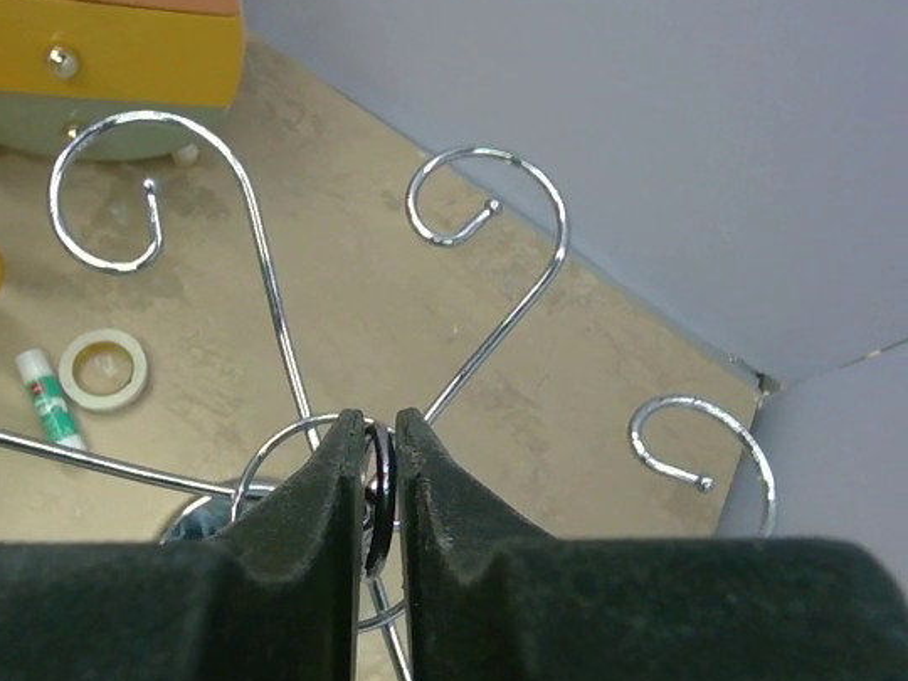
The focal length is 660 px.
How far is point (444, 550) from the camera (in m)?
0.07
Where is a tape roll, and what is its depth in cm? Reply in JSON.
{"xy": [103, 365], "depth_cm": 48.7}
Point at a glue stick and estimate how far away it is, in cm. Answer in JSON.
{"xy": [39, 377], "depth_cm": 45.6}
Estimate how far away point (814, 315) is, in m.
0.59
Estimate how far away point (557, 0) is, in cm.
49.4
